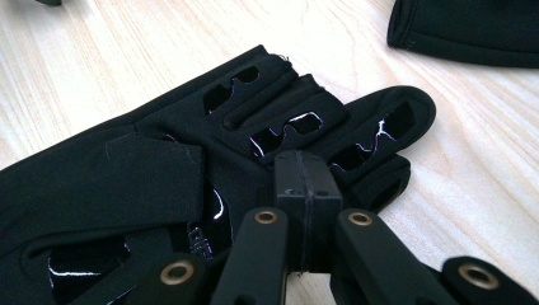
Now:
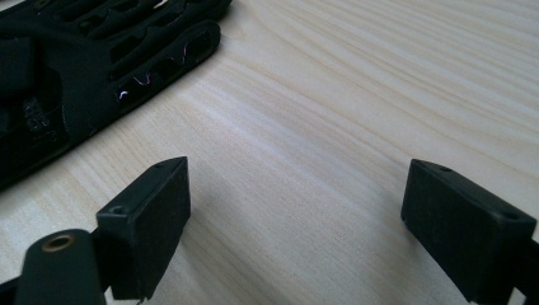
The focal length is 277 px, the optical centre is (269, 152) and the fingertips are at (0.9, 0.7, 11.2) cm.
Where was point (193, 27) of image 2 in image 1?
[383, 169]
